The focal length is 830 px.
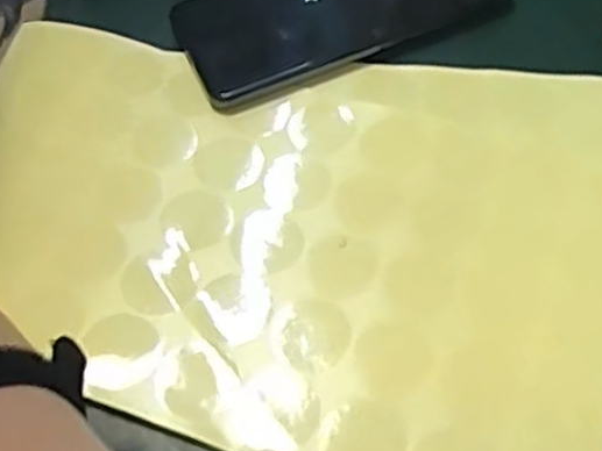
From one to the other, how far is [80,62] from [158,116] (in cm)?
6.0

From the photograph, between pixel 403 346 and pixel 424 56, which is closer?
pixel 403 346

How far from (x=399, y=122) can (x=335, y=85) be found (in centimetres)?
3.7

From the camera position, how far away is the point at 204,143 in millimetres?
365

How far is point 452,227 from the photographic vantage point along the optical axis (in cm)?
33.5

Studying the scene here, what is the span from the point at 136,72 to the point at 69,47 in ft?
0.142

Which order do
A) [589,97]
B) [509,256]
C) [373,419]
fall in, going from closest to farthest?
1. [373,419]
2. [509,256]
3. [589,97]

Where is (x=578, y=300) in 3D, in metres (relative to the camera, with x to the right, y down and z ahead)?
(0.105, 0.028, 0.311)

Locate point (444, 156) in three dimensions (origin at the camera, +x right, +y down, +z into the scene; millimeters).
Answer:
(62, -30, 356)

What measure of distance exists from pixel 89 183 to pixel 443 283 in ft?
0.505

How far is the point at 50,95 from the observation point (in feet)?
1.274

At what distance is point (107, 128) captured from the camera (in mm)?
369

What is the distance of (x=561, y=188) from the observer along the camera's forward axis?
340 millimetres

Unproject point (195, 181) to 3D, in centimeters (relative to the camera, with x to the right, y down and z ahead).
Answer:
(-4.5, -1.9, 35.4)

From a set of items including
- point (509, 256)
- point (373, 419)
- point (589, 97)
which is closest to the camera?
point (373, 419)

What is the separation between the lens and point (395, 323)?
31.4 cm

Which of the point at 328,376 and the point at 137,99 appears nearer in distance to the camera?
the point at 328,376

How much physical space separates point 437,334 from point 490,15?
0.558ft

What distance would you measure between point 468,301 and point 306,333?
0.063 m

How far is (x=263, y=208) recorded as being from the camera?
13.70 inches

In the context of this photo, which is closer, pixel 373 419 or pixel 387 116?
pixel 373 419

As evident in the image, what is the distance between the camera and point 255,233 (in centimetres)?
34.2

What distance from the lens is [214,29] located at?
395 millimetres
